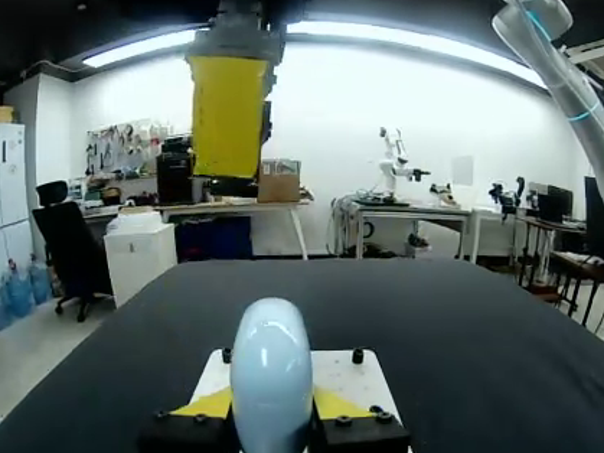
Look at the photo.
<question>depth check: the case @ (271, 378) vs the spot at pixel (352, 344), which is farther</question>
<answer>the spot at pixel (352, 344)</answer>
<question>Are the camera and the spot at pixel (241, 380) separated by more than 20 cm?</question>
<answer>no</answer>
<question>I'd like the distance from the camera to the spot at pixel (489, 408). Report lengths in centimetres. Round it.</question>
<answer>approx. 19 cm</answer>
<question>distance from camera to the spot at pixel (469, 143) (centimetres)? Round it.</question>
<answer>approx. 298 cm</answer>
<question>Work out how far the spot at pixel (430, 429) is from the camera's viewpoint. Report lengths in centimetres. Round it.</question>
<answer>approx. 17 cm</answer>
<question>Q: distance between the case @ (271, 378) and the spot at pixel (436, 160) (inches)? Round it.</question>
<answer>approx. 132 in</answer>
